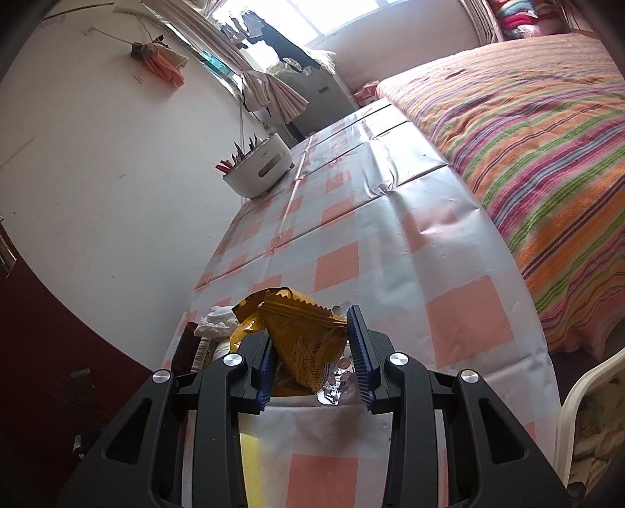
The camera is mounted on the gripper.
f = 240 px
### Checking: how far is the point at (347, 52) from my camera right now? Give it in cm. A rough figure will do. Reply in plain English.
The point at (347, 52) lies at roughly 174 cm from the camera.

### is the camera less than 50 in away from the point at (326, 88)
No

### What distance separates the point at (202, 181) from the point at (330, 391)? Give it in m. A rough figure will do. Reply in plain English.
The real-world distance between the point at (202, 181) and the point at (330, 391) is approximately 1.00 m.

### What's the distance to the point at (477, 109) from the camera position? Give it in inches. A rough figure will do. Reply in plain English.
The point at (477, 109) is at a depth of 11 in.

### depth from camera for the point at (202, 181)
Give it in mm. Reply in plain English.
The point at (202, 181) lies at roughly 915 mm from the camera.

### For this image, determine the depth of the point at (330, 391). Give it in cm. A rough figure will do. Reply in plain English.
The camera is separated from the point at (330, 391) by 15 cm.

